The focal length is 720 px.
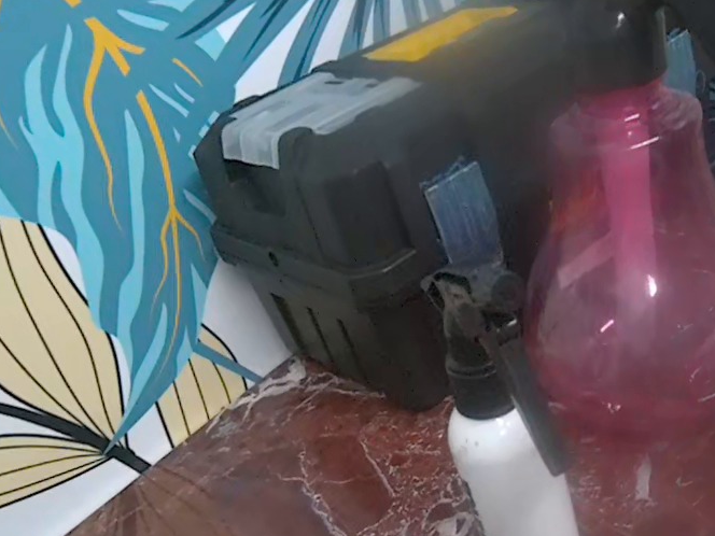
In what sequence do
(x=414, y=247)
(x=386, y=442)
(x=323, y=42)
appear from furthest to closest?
1. (x=323, y=42)
2. (x=386, y=442)
3. (x=414, y=247)

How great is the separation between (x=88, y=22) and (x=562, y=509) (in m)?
0.446

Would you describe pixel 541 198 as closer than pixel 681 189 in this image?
No

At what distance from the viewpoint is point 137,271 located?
60.3 centimetres

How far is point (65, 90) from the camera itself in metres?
0.570

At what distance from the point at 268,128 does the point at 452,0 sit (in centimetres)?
37.1

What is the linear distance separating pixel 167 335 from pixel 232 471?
131 millimetres

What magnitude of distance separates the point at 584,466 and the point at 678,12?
0.237 meters

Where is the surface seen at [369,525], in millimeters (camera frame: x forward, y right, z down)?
(435, 7, 146)

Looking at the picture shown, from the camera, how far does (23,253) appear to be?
55.5cm

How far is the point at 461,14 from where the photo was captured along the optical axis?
2.113 feet

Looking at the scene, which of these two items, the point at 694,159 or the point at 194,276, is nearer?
the point at 694,159

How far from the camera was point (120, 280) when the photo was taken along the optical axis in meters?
0.594

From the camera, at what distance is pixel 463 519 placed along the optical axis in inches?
16.16

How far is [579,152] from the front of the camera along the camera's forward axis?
14.26 inches

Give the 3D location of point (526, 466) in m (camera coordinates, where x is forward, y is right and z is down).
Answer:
(0.299, 0.072, 0.080)

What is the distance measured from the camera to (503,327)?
25.1cm

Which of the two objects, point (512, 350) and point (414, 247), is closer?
point (512, 350)

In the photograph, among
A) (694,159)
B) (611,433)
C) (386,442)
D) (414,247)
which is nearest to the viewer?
(694,159)

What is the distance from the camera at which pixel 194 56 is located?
24.54 inches

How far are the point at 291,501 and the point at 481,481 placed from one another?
205 millimetres

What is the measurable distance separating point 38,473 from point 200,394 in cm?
12.4

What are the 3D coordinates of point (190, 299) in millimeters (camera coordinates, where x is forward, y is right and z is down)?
(628, -124, 28)
